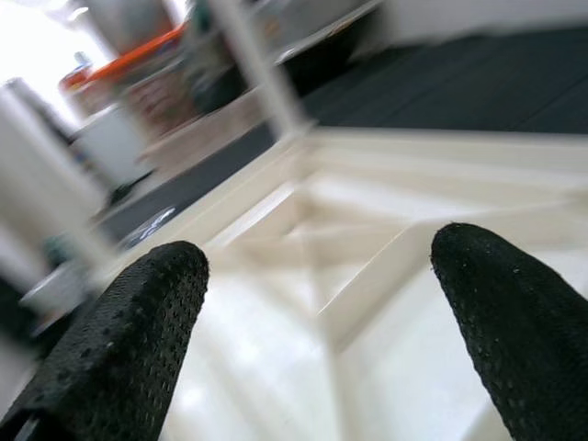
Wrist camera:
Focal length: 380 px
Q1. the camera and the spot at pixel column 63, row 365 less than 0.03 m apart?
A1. no

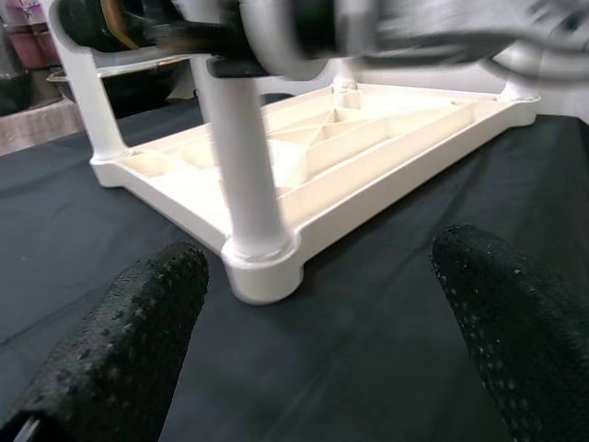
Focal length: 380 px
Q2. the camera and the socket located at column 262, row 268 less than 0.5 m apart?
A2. yes

